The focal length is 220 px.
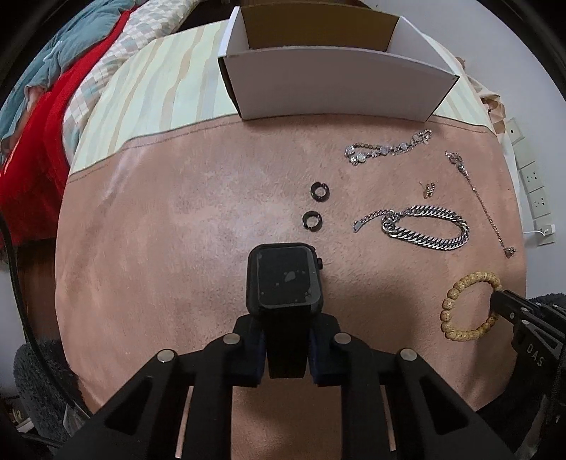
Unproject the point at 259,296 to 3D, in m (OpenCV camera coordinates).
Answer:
(-0.011, 0.024, 0.090)

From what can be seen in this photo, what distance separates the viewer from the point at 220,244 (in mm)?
146

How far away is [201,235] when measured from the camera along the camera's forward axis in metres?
0.148

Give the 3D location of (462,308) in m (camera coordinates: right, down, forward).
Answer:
(0.148, 0.057, 0.129)

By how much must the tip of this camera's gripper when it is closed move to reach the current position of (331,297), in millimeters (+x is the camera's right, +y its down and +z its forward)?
(31, 2, 7)

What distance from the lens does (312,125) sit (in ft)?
0.524

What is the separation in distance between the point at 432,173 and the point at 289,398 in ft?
0.701

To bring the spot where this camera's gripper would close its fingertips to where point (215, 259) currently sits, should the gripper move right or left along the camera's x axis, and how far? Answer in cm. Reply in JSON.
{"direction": "left", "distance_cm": 4.8}

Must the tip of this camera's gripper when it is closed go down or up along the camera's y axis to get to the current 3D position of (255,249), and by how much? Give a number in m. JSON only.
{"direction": "up", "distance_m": 0.030}

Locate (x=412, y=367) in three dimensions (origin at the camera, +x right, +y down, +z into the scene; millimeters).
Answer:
(45, 45, 57)

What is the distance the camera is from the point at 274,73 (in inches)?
4.61

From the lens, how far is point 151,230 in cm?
15.0

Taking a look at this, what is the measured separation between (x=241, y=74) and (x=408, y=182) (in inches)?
5.86

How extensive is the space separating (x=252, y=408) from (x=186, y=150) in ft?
0.698

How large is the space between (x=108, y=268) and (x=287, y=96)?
21.0 cm

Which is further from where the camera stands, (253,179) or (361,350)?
(253,179)

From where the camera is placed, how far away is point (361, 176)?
0.494ft

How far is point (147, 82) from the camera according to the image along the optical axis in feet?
0.605

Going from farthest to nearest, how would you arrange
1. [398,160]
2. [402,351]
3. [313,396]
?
[398,160] > [313,396] > [402,351]

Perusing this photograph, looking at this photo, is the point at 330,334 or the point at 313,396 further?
the point at 313,396

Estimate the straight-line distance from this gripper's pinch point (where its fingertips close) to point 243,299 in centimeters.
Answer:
2.9

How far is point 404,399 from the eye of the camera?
4.7 cm

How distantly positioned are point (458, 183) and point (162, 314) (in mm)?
275

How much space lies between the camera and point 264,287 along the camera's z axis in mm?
92

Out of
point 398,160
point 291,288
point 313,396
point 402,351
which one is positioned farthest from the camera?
point 398,160

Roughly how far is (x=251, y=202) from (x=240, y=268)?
0.046m

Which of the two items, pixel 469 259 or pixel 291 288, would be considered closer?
pixel 291 288
